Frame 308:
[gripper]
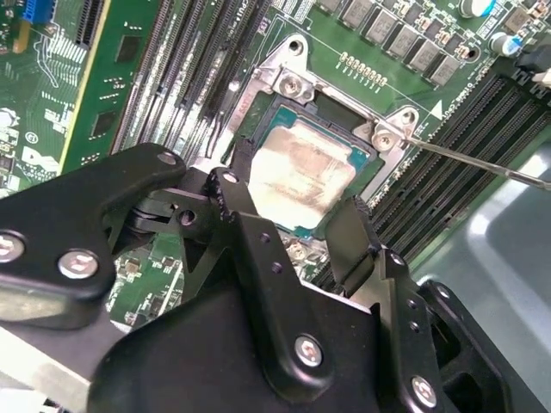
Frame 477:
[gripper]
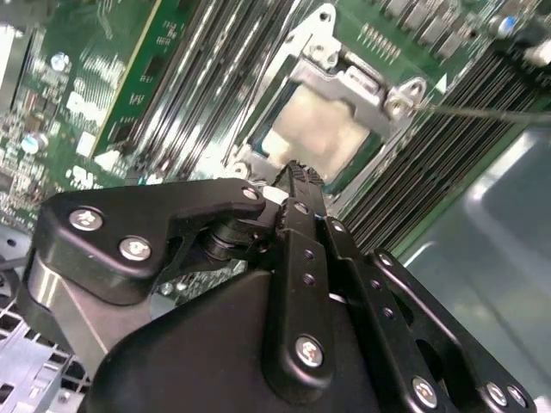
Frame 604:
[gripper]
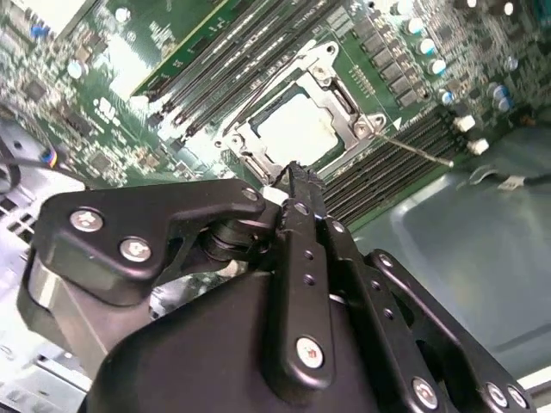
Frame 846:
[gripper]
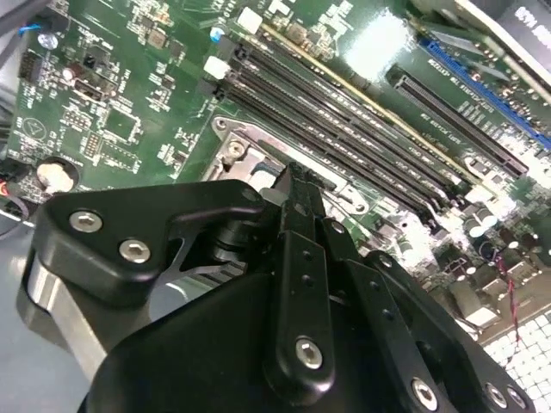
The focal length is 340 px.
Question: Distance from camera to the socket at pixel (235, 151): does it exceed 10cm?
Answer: Yes.

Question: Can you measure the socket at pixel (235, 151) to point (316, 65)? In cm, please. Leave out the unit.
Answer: 5.8

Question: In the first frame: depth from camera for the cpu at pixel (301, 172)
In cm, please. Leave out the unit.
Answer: 15.0

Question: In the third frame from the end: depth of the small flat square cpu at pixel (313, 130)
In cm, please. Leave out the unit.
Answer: 16.8

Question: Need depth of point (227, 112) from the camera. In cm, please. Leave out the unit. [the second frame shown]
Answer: 16.9

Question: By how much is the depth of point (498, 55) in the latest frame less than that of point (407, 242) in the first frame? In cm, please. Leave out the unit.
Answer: 8.8

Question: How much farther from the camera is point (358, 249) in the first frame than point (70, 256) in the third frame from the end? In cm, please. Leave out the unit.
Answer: 6.3

